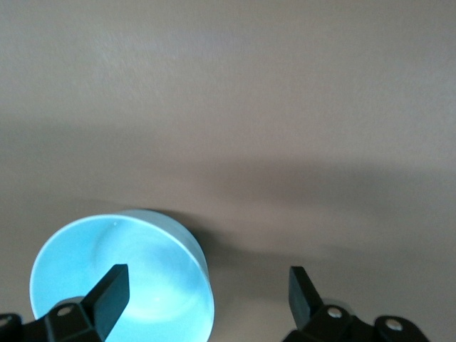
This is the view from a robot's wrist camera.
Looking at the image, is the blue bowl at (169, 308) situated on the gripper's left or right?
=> left
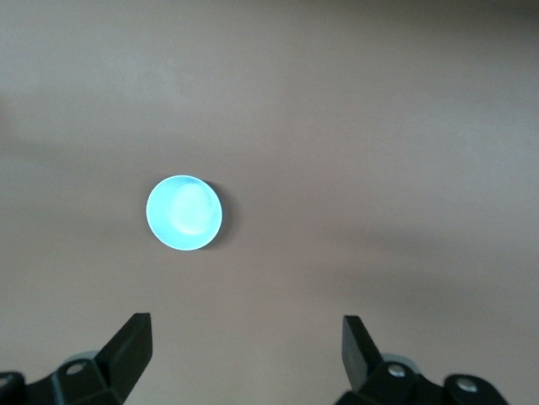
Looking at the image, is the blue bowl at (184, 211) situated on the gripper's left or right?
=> left
